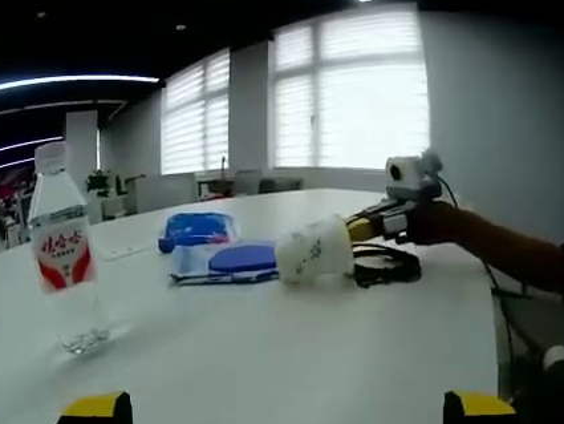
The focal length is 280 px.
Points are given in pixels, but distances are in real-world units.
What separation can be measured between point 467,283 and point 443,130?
6.901ft

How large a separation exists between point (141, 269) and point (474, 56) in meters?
2.612

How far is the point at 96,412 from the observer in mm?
64

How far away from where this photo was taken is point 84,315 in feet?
0.581

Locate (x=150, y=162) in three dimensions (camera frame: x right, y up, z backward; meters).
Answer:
(-2.333, 0.958, -4.616)

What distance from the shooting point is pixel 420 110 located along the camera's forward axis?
208.4 centimetres

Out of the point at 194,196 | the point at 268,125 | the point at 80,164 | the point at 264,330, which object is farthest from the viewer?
the point at 80,164

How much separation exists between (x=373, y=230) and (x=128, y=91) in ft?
19.284

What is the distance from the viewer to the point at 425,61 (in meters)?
1.961

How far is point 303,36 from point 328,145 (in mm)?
1339

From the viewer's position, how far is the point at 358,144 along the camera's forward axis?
8.166 feet

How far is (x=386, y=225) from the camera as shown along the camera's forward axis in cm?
34.7

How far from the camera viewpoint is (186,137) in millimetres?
4007

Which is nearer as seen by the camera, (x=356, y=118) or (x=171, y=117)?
(x=356, y=118)

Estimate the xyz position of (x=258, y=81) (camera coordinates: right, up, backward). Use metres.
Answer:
(-0.287, 1.549, -3.063)

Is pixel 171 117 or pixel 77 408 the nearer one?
pixel 77 408

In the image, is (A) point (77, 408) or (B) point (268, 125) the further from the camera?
(B) point (268, 125)

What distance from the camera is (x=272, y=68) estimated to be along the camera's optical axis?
2.974 m

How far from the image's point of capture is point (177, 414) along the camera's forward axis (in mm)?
129

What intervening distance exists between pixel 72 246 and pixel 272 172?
9.811 ft

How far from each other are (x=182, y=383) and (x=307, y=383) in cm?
8.7

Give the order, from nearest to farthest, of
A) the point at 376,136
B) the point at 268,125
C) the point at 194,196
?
the point at 194,196, the point at 376,136, the point at 268,125

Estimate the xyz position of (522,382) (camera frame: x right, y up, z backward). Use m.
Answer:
(1.115, -0.709, -0.746)
